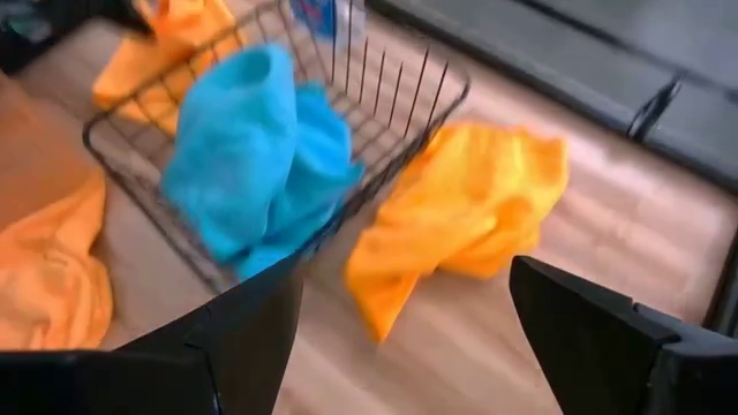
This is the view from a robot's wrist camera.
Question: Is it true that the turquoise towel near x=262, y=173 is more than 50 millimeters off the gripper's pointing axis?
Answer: Yes

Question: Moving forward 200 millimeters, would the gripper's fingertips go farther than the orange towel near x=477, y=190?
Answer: No

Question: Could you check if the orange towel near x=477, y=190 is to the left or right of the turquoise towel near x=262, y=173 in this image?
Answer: Right

